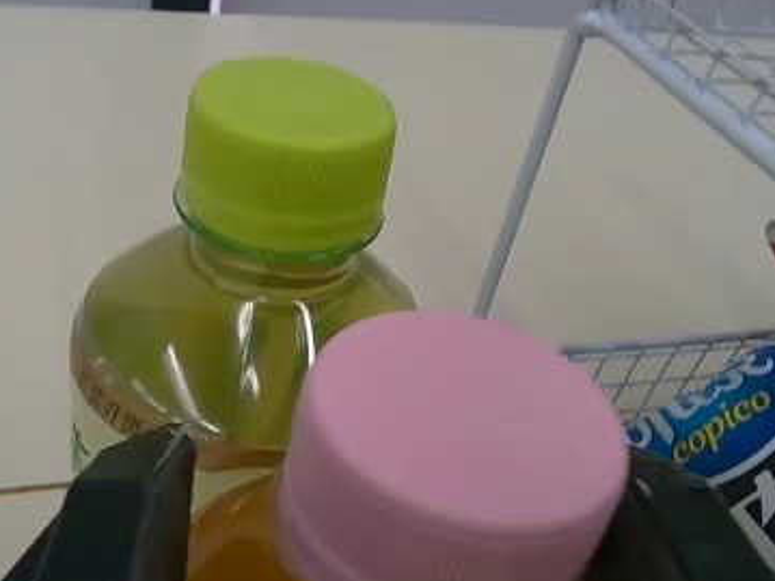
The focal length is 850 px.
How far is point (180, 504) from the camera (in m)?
0.09
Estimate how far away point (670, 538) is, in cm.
7.5
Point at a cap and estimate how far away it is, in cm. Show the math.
Position in the image: (456, 467)
Opposite edges: (292, 441), (608, 522)
Span in the image = sqrt((608 - 292)**2 + (522 - 441)**2) = 326 px
Real span ~ 2.8 cm
Depth = focal length * real span / span in the image = 850 * 2.8 / 326 = 7.3 cm
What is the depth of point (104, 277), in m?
0.14
